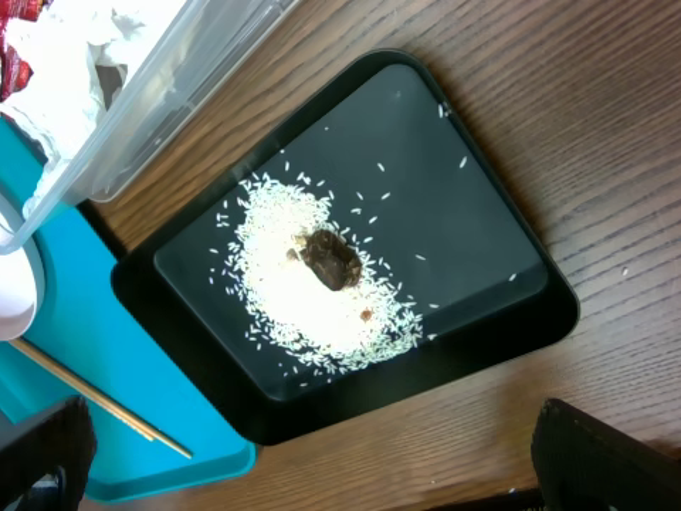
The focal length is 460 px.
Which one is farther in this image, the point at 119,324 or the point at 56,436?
the point at 119,324

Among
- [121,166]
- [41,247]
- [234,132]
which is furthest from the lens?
[41,247]

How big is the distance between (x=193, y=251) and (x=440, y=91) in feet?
0.687

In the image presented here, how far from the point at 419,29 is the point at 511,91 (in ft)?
0.194

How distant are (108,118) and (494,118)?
197 millimetres

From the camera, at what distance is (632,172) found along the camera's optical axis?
0.253 meters

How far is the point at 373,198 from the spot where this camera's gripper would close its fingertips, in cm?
21.0

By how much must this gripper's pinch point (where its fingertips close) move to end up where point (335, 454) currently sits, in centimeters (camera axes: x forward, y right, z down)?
(31.7, 0.1, 14.4)

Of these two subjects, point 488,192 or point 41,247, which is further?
point 41,247

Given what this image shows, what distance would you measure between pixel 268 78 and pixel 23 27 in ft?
0.488

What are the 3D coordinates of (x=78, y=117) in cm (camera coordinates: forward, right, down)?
(25.3, -15.0, -7.9)

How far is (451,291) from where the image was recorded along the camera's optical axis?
1.009 ft

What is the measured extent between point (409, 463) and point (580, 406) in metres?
0.145

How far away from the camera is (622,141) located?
24.7cm

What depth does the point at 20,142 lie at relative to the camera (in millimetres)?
340

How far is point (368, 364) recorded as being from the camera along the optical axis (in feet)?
1.154

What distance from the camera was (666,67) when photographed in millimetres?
229

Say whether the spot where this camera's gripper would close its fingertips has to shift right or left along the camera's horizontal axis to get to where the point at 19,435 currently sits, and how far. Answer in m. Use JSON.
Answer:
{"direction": "left", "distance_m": 0.045}

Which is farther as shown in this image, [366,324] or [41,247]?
[41,247]

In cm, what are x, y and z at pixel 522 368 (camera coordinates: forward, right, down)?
(32.3, 12.4, 7.7)

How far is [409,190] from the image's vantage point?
0.284m

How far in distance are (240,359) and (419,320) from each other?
158 millimetres

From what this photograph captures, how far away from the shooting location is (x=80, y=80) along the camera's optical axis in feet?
0.829

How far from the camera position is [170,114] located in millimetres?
292

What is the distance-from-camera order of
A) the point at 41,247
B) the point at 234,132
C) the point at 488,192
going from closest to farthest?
the point at 488,192
the point at 234,132
the point at 41,247

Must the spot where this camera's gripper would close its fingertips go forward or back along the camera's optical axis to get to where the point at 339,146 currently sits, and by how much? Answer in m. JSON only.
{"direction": "forward", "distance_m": 0.187}

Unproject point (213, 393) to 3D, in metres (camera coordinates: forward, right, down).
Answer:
(0.367, -0.103, 0.112)
